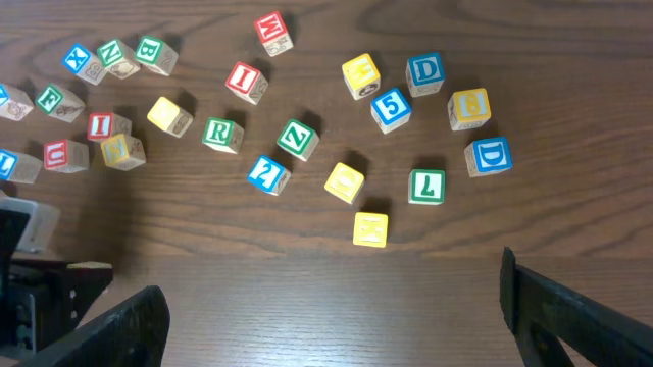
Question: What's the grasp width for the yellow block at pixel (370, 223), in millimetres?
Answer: The yellow block at pixel (370, 223): about 30 mm.

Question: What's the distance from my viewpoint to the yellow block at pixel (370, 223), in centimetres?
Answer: 31.1 cm or so.

